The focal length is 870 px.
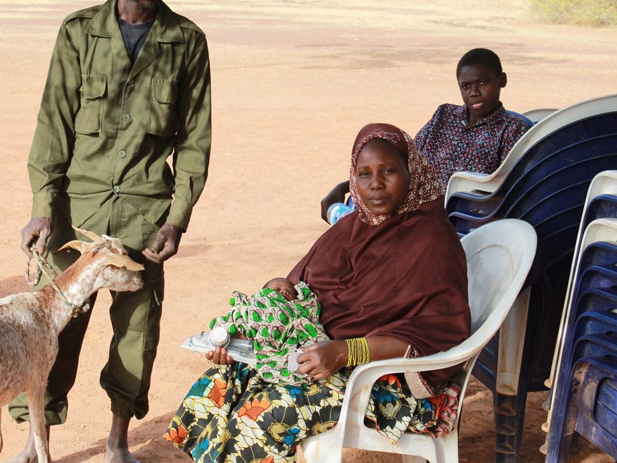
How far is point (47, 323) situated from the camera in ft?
12.2

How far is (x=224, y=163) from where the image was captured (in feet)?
36.4

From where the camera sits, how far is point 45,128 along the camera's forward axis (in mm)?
3821

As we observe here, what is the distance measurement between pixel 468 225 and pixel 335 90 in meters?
12.6

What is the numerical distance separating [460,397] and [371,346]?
16.3 inches

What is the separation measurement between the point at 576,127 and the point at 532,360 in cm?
104

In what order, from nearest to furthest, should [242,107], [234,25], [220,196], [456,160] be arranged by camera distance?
[456,160], [220,196], [242,107], [234,25]

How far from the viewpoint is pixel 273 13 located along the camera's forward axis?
32.5 metres

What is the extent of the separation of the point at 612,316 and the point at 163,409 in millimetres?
2627

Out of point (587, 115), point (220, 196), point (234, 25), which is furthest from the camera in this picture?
point (234, 25)

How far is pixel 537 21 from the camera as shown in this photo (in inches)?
1314

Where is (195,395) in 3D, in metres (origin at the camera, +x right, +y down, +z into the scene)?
(-0.44, 0.64, 3.38)

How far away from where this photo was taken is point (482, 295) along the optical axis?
12.2ft

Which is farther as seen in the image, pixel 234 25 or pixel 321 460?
pixel 234 25

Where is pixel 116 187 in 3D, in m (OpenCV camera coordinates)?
(-0.84, -0.19, 3.81)

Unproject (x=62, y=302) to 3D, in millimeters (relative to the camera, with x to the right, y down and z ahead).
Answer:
(-1069, 310, 3754)

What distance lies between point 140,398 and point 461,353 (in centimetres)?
166

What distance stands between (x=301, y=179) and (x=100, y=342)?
525 cm

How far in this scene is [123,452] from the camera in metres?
4.09

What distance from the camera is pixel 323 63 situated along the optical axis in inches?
785

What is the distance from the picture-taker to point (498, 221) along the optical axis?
12.4 ft

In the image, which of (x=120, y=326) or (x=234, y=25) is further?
(x=234, y=25)

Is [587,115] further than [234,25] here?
No
